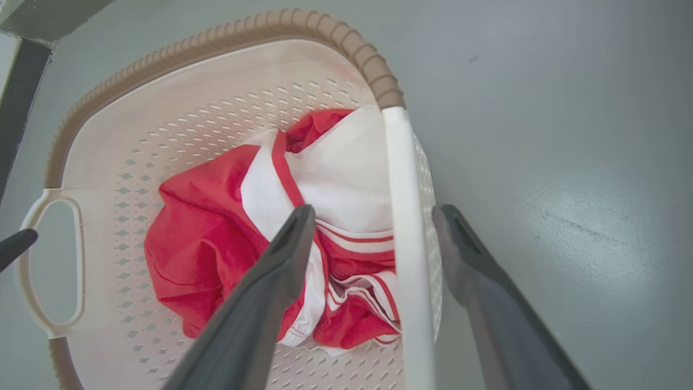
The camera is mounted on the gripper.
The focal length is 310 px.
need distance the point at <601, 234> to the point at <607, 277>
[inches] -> 1 in
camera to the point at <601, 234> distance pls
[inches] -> 7 in
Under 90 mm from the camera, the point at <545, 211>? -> no
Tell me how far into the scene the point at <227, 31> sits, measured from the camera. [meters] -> 0.14 m
